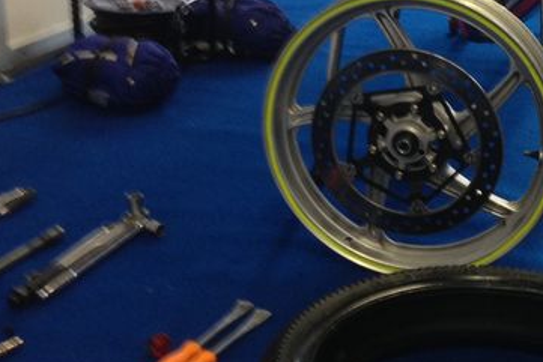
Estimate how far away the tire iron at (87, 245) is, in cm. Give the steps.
Edge pixels: (13, 305), (149, 211)
Physical size parallel to the image plane ≈ 25.7 cm
Size in the image = sqrt((149 - 13)^2 + (305 - 211)^2) = 165 px
Focal length ≈ 1150 px
Distance = focal length * physical size / size in the image = 1150 * 25.7 / 165 = 179.1 cm
